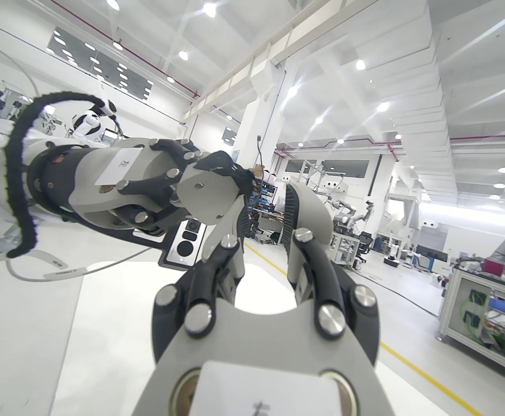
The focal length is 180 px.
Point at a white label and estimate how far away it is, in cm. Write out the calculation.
Pixel: (120, 165)
Edge pixels: (105, 185), (133, 147)
Span in the image = sqrt((133 - 105)^2 + (185 - 147)^2) = 47 px
Real span: about 3.8 cm
Depth = focal length * real span / span in the image = 180 * 3.8 / 47 = 14.6 cm
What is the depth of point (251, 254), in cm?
313.6
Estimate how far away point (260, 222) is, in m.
4.482
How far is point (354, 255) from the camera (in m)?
4.264
